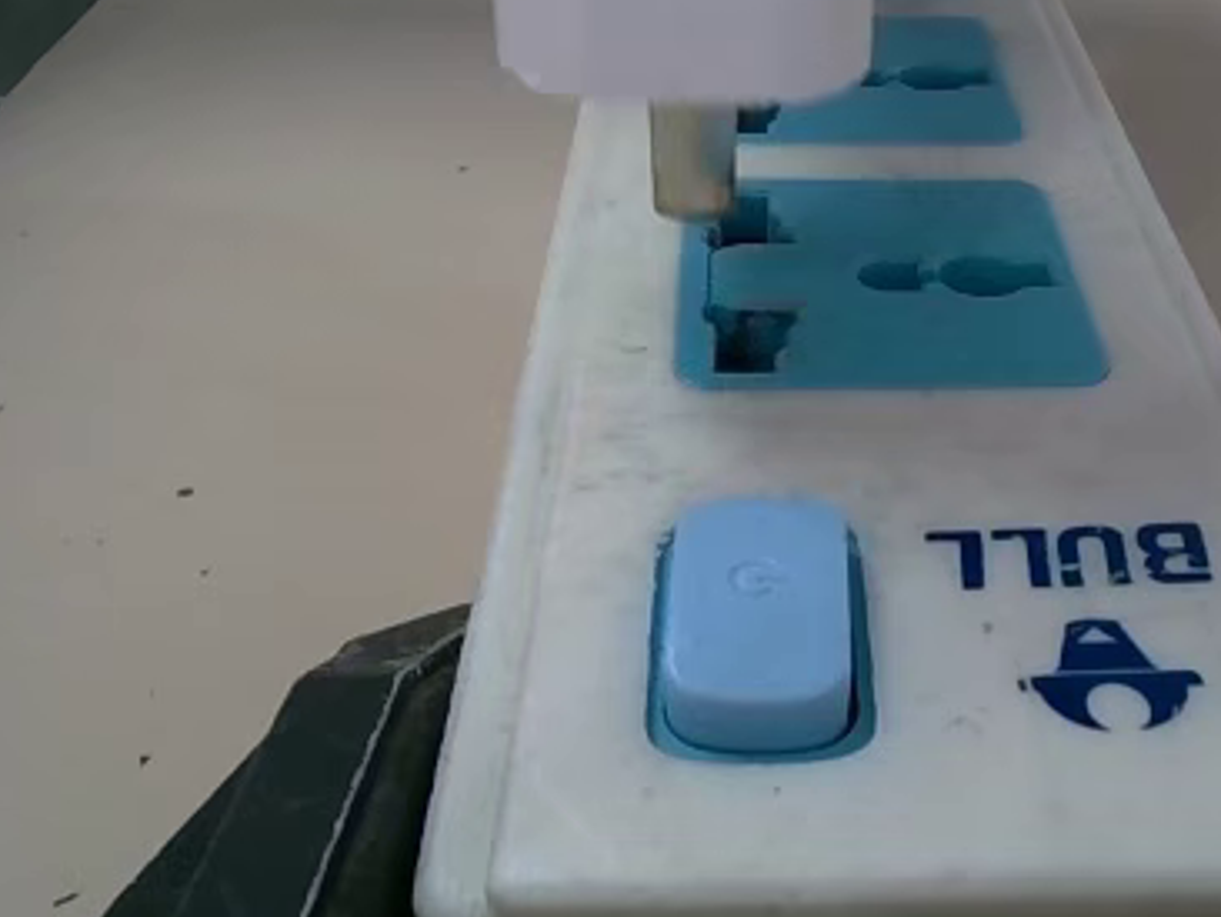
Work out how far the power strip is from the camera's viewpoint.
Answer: about 7.8 cm
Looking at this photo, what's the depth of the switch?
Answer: about 7.1 cm
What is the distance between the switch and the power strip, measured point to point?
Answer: about 1.1 cm
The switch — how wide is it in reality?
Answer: about 1.0 cm
